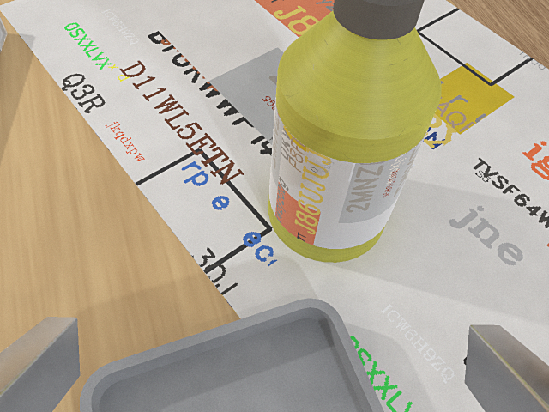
Question: For the bottle at pixel (348,126) and the spot at pixel (232,132), which is farther from the camera?
Answer: The spot at pixel (232,132) is deeper.

Question: Does the spot at pixel (493,307) lie beyond 14 cm of the camera?
Answer: yes

Question: How far does the camera sit from the spot at pixel (269,35)?
Answer: 36.8 cm from the camera.

Question: the depth at the spot at pixel (534,170)?
Answer: It's roughly 31.1 cm from the lens.

Question: depth check: the spot at pixel (286,122) vs the spot at pixel (381,334), which is farther
Answer: The spot at pixel (381,334) is deeper.

Question: What is the depth value of the spot at pixel (274,71)?
Answer: Roughly 34.7 cm from the viewpoint.

